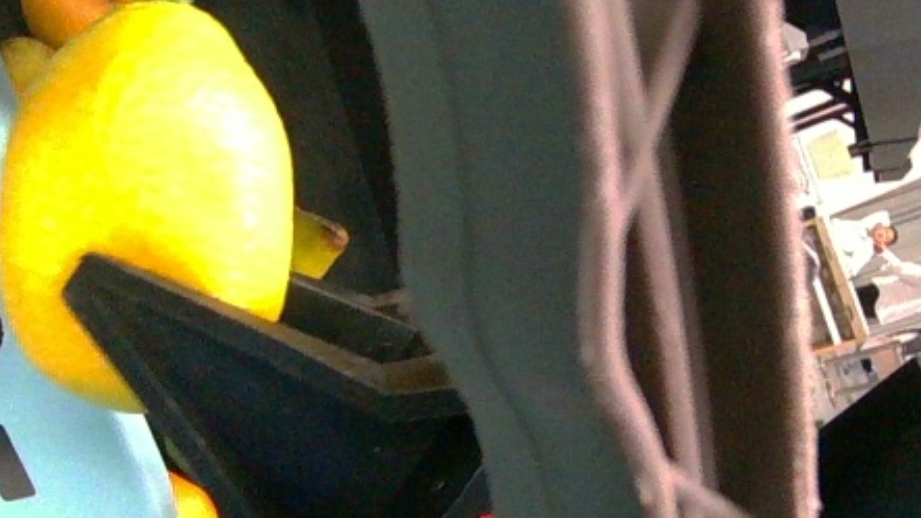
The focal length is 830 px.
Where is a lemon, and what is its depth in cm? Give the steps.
Position in the image: (148, 152)
Endpoints: (0, 294), (275, 111)
Size in pixels = sqrt((275 - 0)**2 + (294 - 111)**2) = 330 px
Actual size ~ 5.4 cm
Distance from the camera = focal length * actual size / size in pixels = 830 * 5.4 / 330 = 13.6 cm
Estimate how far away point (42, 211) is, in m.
0.128
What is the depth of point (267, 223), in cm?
14.6
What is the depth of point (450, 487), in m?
0.119
